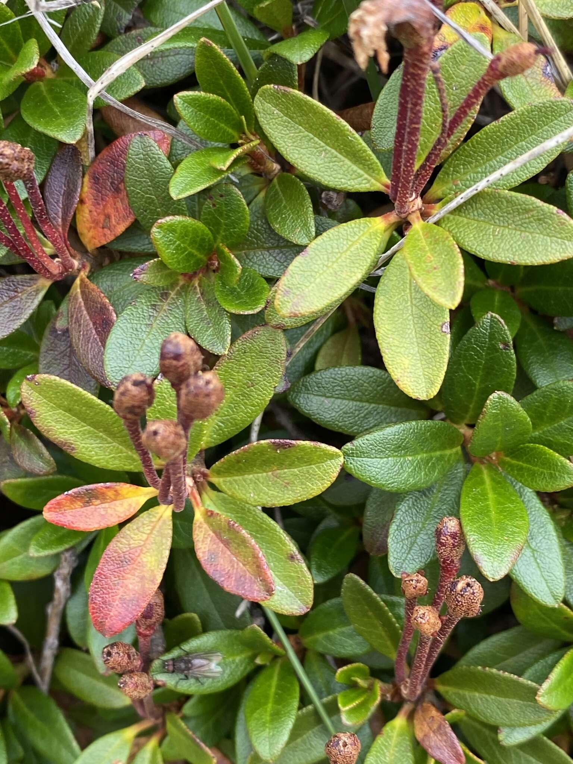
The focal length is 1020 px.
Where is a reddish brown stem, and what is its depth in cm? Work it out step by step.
Pixel: (409, 124)
Edges: (399, 215), (422, 42)
Size in pixels = √((422 - 399)² + (215 - 42)²) = 175 px
Real size ≈ 1.7 cm
Distance from the camera = focal length × real size / size in pixels = 1020 × 1.7 / 175 = 9.9 cm
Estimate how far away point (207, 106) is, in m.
0.118
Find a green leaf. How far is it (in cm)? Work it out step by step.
Pixel: (410, 331)
Edges: (392, 260), (427, 399)
Size in pixels = √((427 - 392)² + (399 - 260)²) = 143 px
Real size ≈ 1.5 cm
Distance from the camera = focal length × real size / size in pixels = 1020 × 1.5 / 143 = 10.7 cm
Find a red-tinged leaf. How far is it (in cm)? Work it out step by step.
Pixel: (131, 570)
Edges: (100, 633), (163, 506)
Size in pixels = √((163 - 100)² + (633 - 506)²) = 142 px
Real size ≈ 1.5 cm
Distance from the camera = focal length × real size / size in pixels = 1020 × 1.5 / 142 = 10.8 cm
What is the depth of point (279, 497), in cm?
11.2
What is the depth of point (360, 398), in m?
0.126
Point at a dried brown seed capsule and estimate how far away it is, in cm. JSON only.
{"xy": [179, 358], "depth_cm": 9.0}
